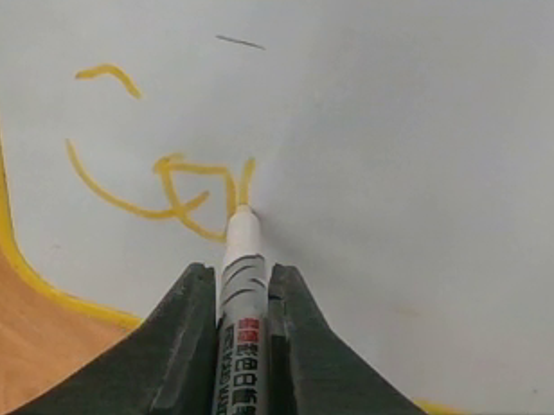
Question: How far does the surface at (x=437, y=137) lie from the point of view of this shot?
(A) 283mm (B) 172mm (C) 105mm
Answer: B

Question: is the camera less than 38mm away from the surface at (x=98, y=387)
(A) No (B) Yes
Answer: A

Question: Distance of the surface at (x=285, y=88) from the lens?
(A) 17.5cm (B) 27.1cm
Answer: A

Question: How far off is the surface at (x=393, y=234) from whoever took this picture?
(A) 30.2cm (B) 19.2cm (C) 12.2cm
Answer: B

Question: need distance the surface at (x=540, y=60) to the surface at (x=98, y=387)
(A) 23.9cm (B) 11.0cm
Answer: B

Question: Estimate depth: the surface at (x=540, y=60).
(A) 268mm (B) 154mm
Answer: B

